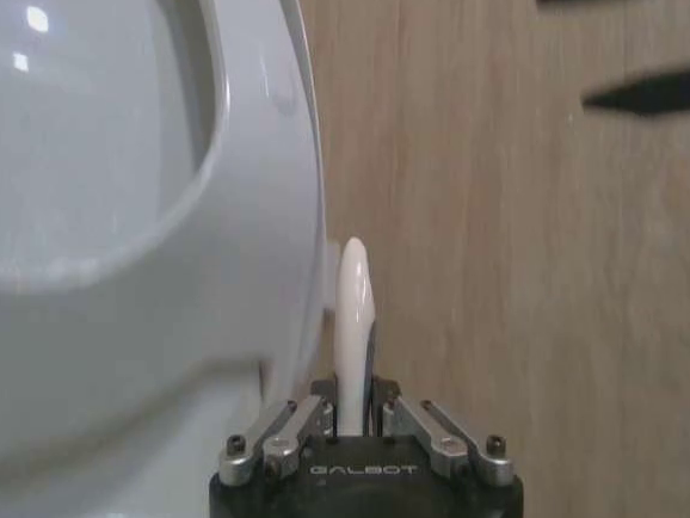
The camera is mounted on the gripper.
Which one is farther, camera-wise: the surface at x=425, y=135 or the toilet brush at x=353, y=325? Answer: the surface at x=425, y=135
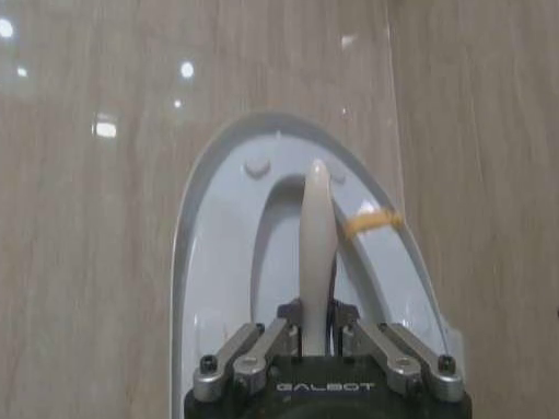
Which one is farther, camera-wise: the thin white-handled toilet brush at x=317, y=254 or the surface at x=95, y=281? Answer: the surface at x=95, y=281
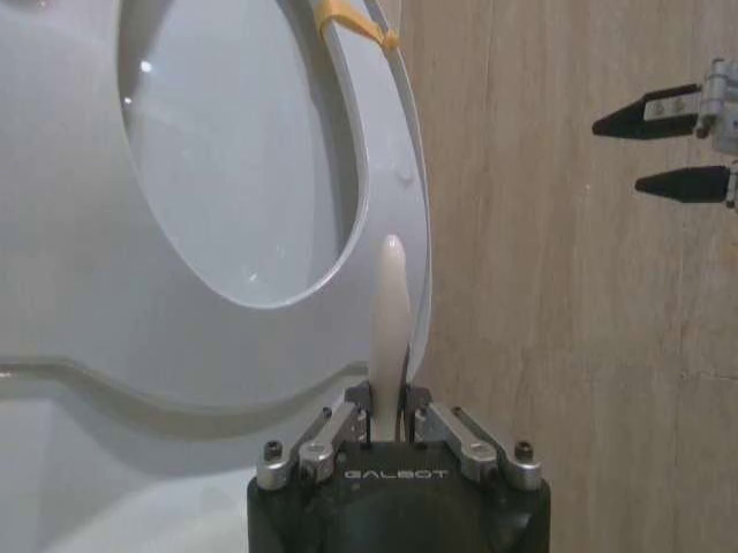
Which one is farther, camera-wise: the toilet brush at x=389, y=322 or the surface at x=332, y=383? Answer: the surface at x=332, y=383
